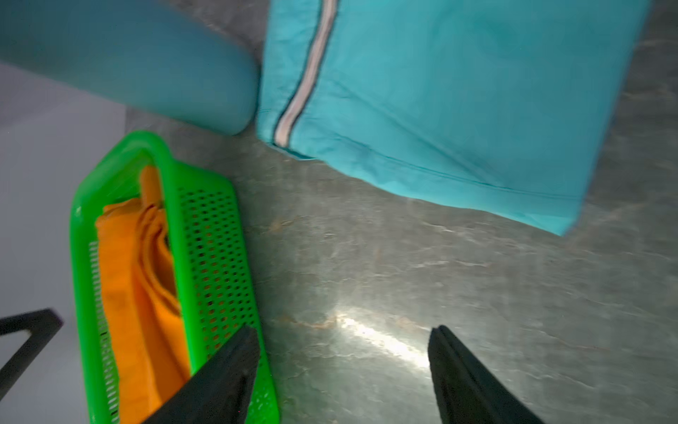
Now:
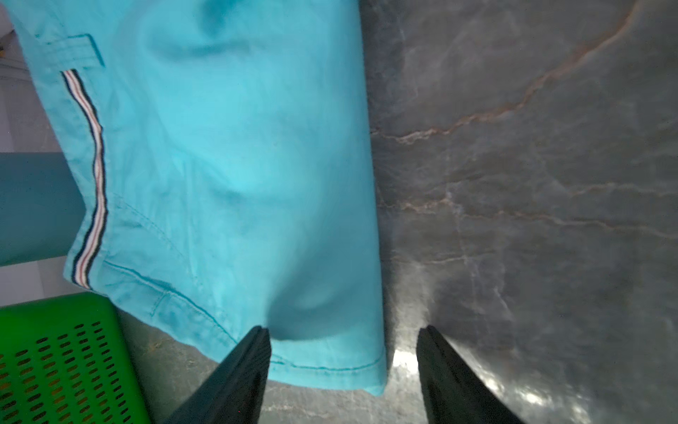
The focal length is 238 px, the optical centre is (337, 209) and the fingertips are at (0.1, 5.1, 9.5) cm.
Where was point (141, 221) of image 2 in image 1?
[351, 94]
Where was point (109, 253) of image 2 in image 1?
[312, 115]
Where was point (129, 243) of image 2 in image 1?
[332, 110]
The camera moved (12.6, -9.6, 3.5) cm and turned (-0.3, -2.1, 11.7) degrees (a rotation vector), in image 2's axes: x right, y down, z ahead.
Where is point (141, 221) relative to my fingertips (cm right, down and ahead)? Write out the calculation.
Same point in image 1: (351, 94)
Lens distortion: small
With the camera's turn undone = (351, 94) rotated by (0.3, 2.1, -11.7) degrees = (336, 91)
Disparity in x = 336 - 141 = 195 px
Pixels from centre = 336 - 337 = -1 px
Depth = (focal length * move right - pixels from centre * move ahead) / disparity = (238 * 12.6 - (-1) * 3.5) / 195 = (2998.8 - (-3.5)) / 195 = 3002.3 / 195 = 15.4 cm
Right of the camera = (x - centre x) * depth / focal length = (141 - 337) * 15.4 / 238 = -12.7 cm
Down from the camera = (y - centre y) * depth / focal length = (221 - 209) * 15.4 / 238 = 0.8 cm
Offset = (right, down, depth) - fingertips = (-12.7, 0.8, 15.4) - (0.1, 5.1, 9.5) = (-12.8, -4.3, 5.9) cm
Between the fingers? no
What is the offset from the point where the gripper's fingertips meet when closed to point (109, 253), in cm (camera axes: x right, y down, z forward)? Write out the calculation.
Same point in image 1: (312, 115)
Lens distortion: small
With the camera's turn undone = (312, 115) rotated by (0.3, 2.1, -11.7) degrees = (302, 120)
Disparity in x = 302 - 109 = 193 px
Pixels from centre = 302 - 337 = -35 px
Depth = (focal length * move right - pixels from centre * move ahead) / disparity = (238 * 12.6 - (-35) * 3.5) / 193 = (2998.8 - (-122.5)) / 193 = 3121.3 / 193 = 16.2 cm
Right of the camera ~ -15.6 cm
Down from the camera ~ 2.8 cm
Offset = (right, down, depth) - fingertips = (-15.6, 2.8, 16.2) - (0.1, 5.1, 9.5) = (-15.7, -2.3, 6.7) cm
Between the fingers? no
